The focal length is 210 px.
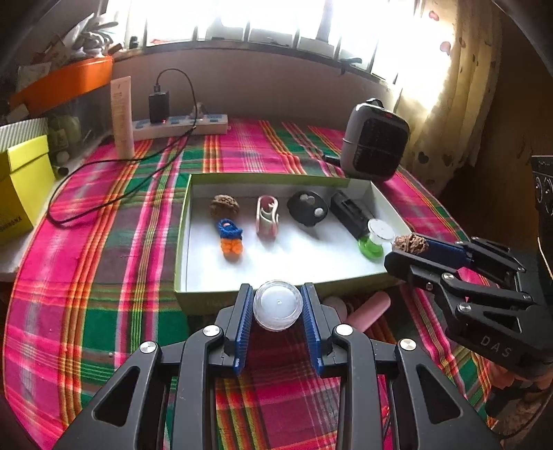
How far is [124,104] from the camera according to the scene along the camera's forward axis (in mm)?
223

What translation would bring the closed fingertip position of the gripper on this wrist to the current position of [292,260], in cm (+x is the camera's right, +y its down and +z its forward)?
(1.6, -1.0, 7.2)

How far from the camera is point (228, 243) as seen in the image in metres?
0.191

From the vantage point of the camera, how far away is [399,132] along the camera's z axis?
0.950 feet

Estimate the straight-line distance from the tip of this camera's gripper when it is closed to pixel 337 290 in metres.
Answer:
0.059

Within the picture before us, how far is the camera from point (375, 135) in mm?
295

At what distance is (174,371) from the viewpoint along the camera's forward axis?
0.063 metres

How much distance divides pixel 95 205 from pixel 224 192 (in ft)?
0.596

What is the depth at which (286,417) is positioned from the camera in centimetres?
10.6

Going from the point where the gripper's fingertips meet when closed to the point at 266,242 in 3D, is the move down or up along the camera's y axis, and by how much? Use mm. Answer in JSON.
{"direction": "up", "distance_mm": 27}

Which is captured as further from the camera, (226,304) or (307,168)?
(307,168)

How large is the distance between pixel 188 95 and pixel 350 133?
432 mm

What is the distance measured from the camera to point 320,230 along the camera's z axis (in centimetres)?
23.9

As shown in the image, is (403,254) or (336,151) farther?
(336,151)

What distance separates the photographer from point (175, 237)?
0.648 feet

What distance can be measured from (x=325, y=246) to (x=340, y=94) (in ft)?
1.909

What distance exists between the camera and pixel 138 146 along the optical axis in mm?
329

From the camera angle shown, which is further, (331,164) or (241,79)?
(241,79)

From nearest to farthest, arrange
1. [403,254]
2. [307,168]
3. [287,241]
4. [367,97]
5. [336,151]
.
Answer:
1. [403,254]
2. [287,241]
3. [307,168]
4. [336,151]
5. [367,97]

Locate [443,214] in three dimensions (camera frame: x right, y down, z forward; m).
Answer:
(0.355, -0.043, 0.350)

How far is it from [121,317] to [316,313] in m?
0.154

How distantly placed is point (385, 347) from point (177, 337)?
138mm

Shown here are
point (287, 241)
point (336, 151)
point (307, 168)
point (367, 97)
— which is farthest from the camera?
point (367, 97)

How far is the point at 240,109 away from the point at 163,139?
0.846 ft

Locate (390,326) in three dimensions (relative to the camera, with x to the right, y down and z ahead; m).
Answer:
(0.108, 0.086, 0.168)

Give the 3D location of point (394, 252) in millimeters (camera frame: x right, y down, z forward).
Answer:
(79, 12, 127)

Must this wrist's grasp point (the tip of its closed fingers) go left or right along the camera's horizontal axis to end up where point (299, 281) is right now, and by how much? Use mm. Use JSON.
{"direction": "right", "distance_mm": 21}
